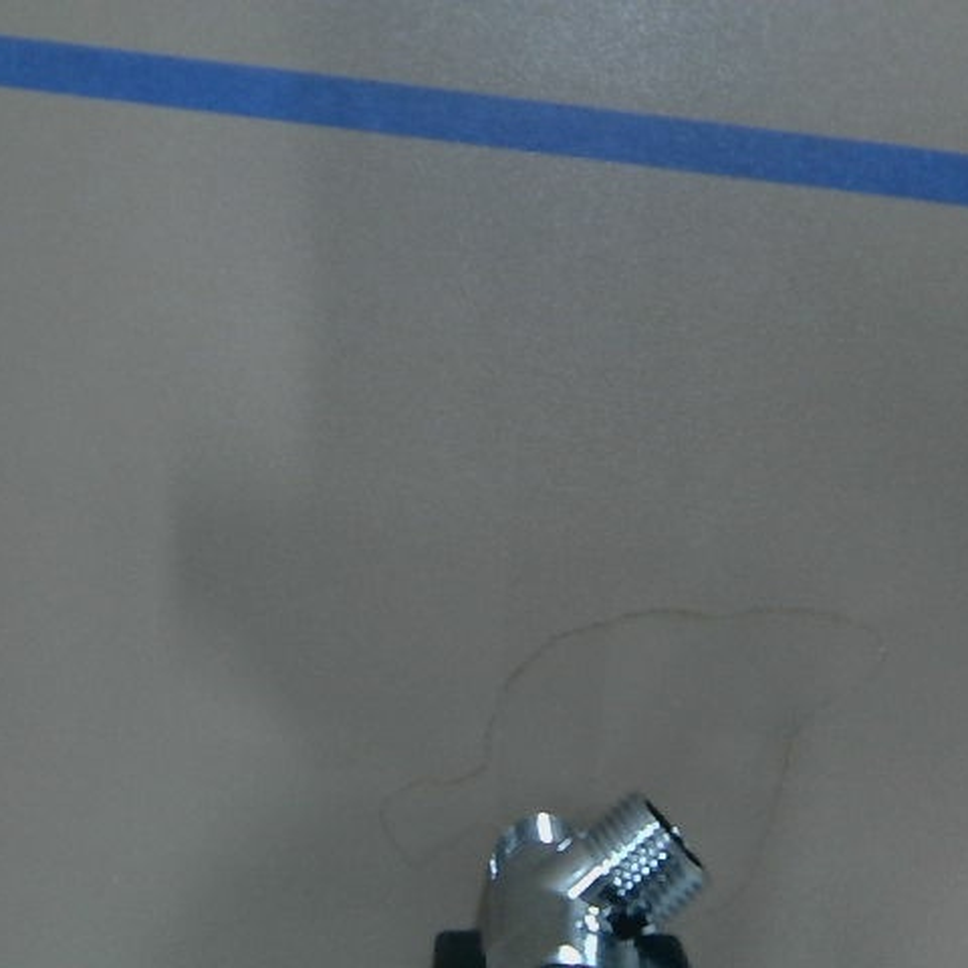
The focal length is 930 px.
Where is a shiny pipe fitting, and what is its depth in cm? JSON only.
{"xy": [571, 896], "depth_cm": 16.2}
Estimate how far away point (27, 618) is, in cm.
19.6
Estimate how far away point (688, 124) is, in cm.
18.6
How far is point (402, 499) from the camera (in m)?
0.192
